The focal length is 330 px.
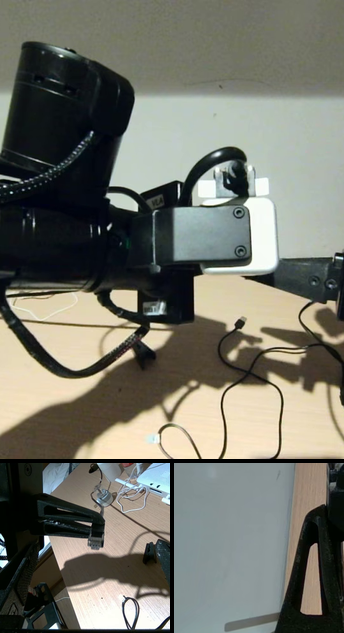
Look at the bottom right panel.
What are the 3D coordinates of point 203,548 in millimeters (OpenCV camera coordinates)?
(-80, 0, 498)

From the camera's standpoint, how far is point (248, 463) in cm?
52.8

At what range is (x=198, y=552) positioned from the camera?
49.4 centimetres

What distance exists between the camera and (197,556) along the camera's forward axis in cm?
49.3

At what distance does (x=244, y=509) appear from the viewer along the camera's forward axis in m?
0.534

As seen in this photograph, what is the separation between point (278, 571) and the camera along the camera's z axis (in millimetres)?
594

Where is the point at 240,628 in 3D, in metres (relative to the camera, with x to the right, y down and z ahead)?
(-0.027, 0.134, 0.556)

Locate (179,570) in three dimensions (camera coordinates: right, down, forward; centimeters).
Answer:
(-10.9, 3.1, 47.9)

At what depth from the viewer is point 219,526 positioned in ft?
1.672

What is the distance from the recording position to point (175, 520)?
18.21 inches

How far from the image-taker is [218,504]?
19.81 inches

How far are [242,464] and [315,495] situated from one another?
0.141 m

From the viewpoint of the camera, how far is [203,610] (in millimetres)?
509
